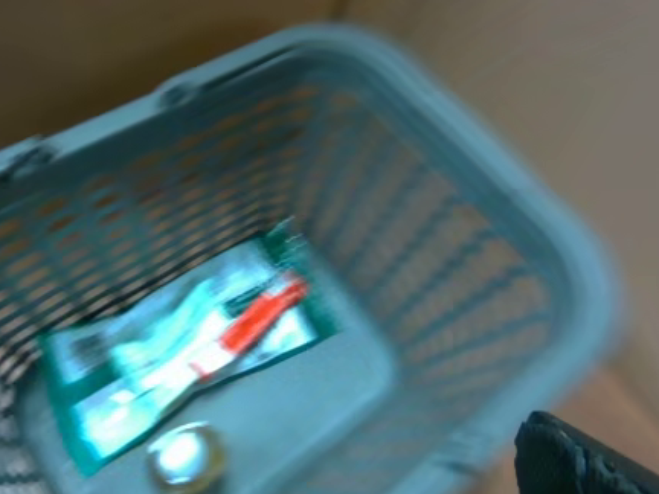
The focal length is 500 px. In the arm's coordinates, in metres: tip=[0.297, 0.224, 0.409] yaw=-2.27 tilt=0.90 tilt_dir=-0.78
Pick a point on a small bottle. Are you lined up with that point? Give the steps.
Small bottle: pixel (188, 449)
Spot straight below the gripper: (217, 487)
Error right in the picture ≈ -0.027 m
Error up in the picture ≈ 0.027 m
Picture right, in the arm's axes = (cos(yaw), sin(yaw)) = (cos(-2.27), sin(-2.27)) = (-0.644, -0.765)
Picture up, in the arm's axes = (-sin(yaw), cos(yaw)) = (0.765, -0.644)
Move = error right × picture right + error up × picture up = -0.027 × (-0.644, -0.765) + 0.027 × (0.765, -0.644) = (0.038, 0.003) m
Goal = tip + move = (0.297, 0.224) + (0.038, 0.003) = (0.335, 0.227) m
Length of the move = √(0.038² + 0.003²) = 0.038 m
Lined up (within 0.02 m)? 0.038 ≥ 0.02, so no
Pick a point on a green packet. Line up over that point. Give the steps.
Green packet: pixel (121, 375)
Spot straight below the gripper: (217, 487)
Error right in the picture ≈ -0.095 m
Error up in the picture ≈ 0.095 m
Picture right, in the arm's axes = (cos(yaw), sin(yaw)) = (cos(-2.27), sin(-2.27)) = (-0.644, -0.765)
Picture up, in the arm's axes = (-sin(yaw), cos(yaw)) = (0.765, -0.644)
Move = error right × picture right + error up × picture up = -0.095 × (-0.644, -0.765) + 0.095 × (0.765, -0.644) = (0.134, 0.011) m
Goal = tip + move = (0.297, 0.224) + (0.134, 0.011) = (0.431, 0.235) m
Length of the move = √(0.134² + 0.011²) = 0.134 m
Lined up before the move (within 0.02 m)? 0.134 ≥ 0.02, so no
